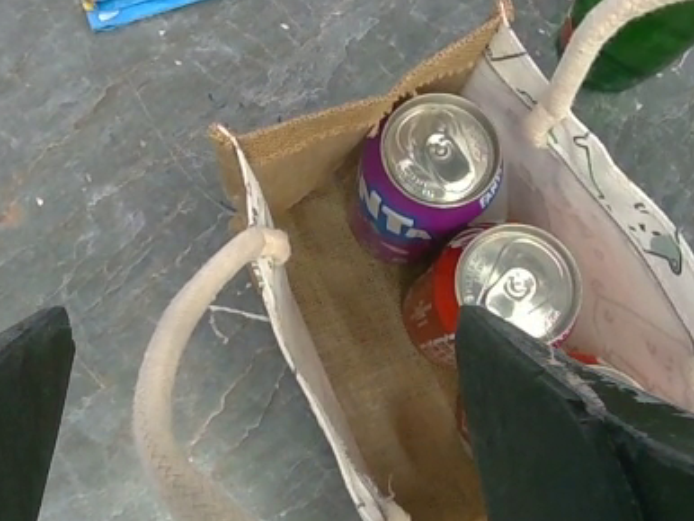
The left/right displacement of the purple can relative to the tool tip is 3.0 inches right.
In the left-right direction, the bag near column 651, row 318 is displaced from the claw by 6.4 inches right.
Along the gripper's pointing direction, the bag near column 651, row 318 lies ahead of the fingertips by 3.0 inches.
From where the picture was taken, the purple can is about 12.2 inches away.
